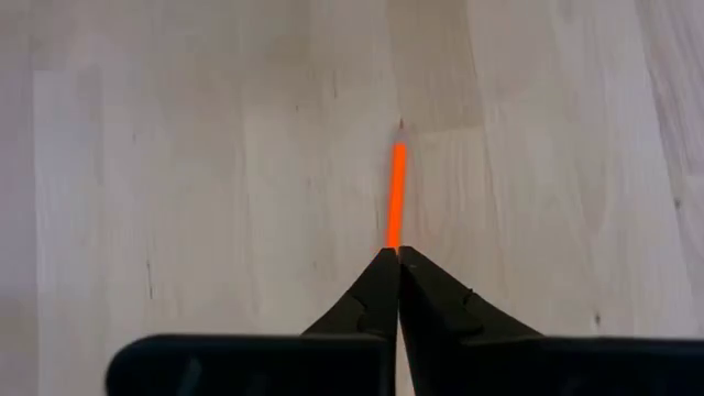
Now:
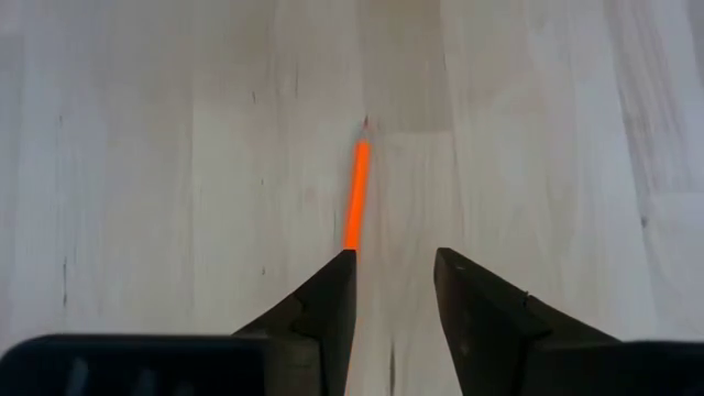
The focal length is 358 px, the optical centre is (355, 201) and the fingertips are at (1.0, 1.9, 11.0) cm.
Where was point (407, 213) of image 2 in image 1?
[443, 207]
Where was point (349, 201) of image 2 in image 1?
[389, 199]
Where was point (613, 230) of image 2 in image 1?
[645, 212]
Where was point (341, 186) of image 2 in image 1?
[381, 185]
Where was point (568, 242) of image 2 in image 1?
[599, 226]
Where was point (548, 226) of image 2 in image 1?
[579, 211]
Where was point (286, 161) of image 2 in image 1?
[330, 163]
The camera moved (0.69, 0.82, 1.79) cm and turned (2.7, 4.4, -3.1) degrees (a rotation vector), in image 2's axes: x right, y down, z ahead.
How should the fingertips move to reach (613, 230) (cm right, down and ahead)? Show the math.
Match in image 1: (645, 212)
Lens distortion: small
Without the rotation = (645, 212) rotated by (-2.7, -4.4, 3.1) degrees = (602, 242)
Disparity in y = 242 − 230 = 12 px
Pixels from centre = 242 − 201 = 41 px
Depth = (focal length × move down − pixels from centre × move ahead) / disparity = (358 × 0.82 − 41 × 1.79) / 12 = (293.56 − 73.39) / 12 = 220.17 / 12 = 18.3 cm
Right of the camera ≈ 13.4 cm
Down from the camera ≈ 1.5 cm
Offset = (right, down, depth) − fingertips = (13.4, 1.5, 18.3) − (1.0, 1.9, 11.0) = (12.4, -0.4, 7.3) cm
If I closed now, would that point be between the fingertips? no
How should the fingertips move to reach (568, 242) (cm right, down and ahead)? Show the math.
Match in image 1: (599, 226)
Lens distortion: small
Without the rotation = (599, 226) rotated by (-2.7, -4.4, 3.1) degrees = (560, 253)
Disparity in y = 253 − 242 = 11 px
Pixels from centre = 253 − 201 = 52 px
Depth = (focal length × move down − pixels from centre × move ahead) / disparity = (358 × 0.82 − 52 × 1.79) / 11 = (293.56 − 93.08) / 11 = 200.48 / 11 = 18.2 cm
Right of the camera = (x − centre x) × depth / focal length = (568 − 355) × 18.2 / 358 = 10.8 cm
Down from the camera = (y − centre y) × depth / focal length = (242 − 201) × 18.2 / 358 = 2.1 cm
Offset = (right, down, depth) − fingertips = (10.8, 2.1, 18.2) − (1.0, 1.9, 11.0) = (9.8, 0.2, 7.2) cm
If I closed now, would that point be between the fingertips? no
